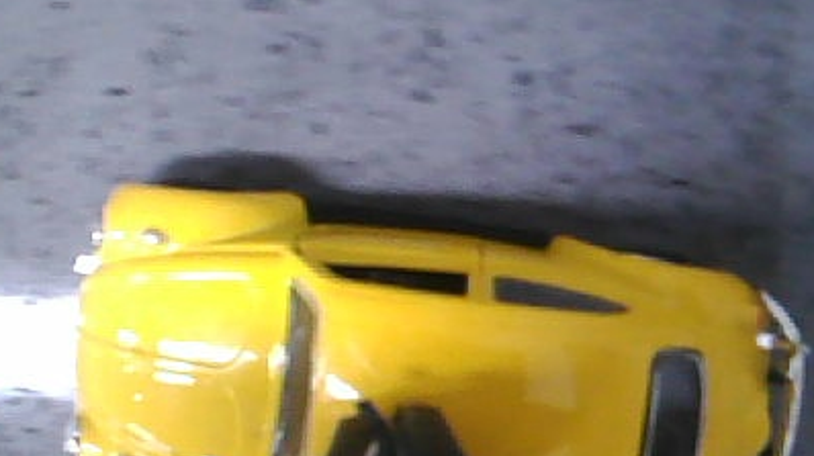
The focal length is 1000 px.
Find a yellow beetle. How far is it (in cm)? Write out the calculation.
Pixel: (616, 391)
Endpoints: (79, 327), (794, 431)
Span in the image = sqrt((794 - 79)^2 + (431 - 327)^2) = 723 px
Actual span: about 9.7 cm
Distance = focal length * actual span / span in the image = 1000 * 9.7 / 723 = 13.4 cm
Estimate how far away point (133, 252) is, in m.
0.133
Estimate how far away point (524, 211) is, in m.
0.156
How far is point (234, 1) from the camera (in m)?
0.153
